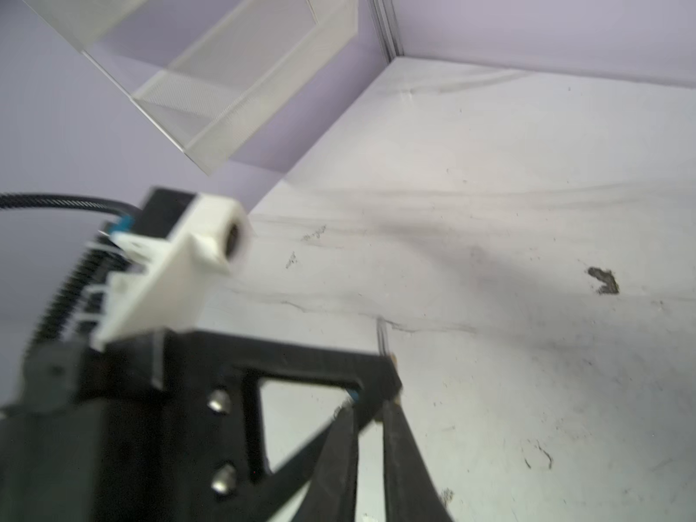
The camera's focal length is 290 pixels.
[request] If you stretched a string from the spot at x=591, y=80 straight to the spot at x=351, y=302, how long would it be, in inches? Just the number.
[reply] 17.8
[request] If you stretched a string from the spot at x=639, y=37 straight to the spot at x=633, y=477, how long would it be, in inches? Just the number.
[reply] 18.5
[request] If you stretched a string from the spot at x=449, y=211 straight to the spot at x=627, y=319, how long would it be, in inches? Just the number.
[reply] 8.4
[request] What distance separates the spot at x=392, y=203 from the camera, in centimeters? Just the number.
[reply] 43.9
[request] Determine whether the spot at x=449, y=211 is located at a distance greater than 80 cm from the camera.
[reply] no
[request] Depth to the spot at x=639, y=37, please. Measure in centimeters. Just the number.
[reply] 34.5
